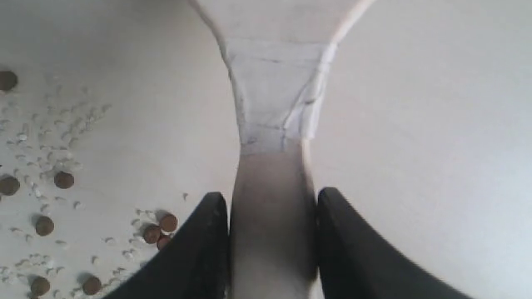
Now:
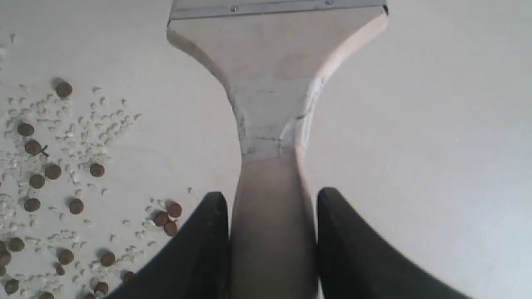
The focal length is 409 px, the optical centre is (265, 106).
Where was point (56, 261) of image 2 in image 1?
[29, 291]
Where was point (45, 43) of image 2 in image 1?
out of view
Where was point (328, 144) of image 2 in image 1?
[358, 125]
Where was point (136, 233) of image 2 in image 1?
[124, 253]
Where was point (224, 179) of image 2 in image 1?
[227, 179]
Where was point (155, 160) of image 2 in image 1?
[136, 162]
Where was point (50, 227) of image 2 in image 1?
[16, 252]
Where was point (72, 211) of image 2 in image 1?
[39, 233]
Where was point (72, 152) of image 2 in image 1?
[30, 159]
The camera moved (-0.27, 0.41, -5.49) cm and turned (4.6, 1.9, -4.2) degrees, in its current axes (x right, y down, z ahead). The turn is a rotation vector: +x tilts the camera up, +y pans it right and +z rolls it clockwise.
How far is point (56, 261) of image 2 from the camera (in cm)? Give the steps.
Same point in image 1: (29, 291)
Lens distortion: small
Without the rotation = (29, 291) rotated by (-4.6, -1.9, 4.2) degrees = (-14, 317)
Parallax in x = -14 − 56 = -70 px
Pixels from centre = -14 − 265 = -279 px
Depth = (focal length × move right − pixels from centre × move ahead) / parallax = (409 × (-0.27) − (-279) × (-5.49)) / (-70) = (-110.43 − 1531.71) / (-70) = -1642.14 / (-70) = 23.5 cm
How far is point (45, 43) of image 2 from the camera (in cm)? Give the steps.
Same point in image 1: out of view, so can't triangulate
Depth by eye ≈ 21.7 cm
